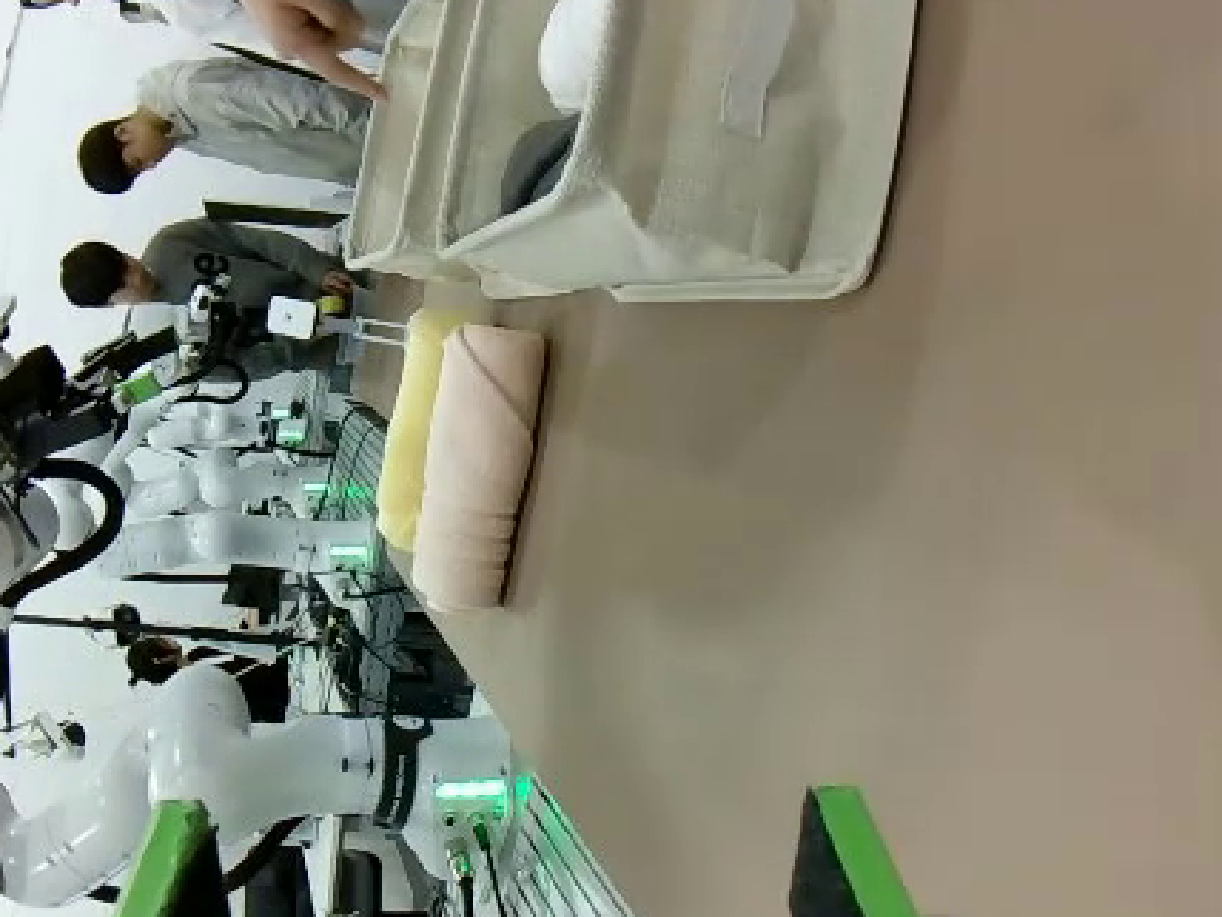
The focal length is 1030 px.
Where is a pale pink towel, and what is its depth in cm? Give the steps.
Location: (479, 451)
Edges: (455, 610), (498, 328)
Apparent size = √((498 - 455)² + (610 - 328)²) = 285 px
Physical size ≈ 21.1 cm
Distance from the camera = focal length · physical size / apparent size = 1030 · 21.1 / 285 = 76.3 cm
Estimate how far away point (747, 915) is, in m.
0.416
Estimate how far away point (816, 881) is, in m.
0.121
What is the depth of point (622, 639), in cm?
57.5
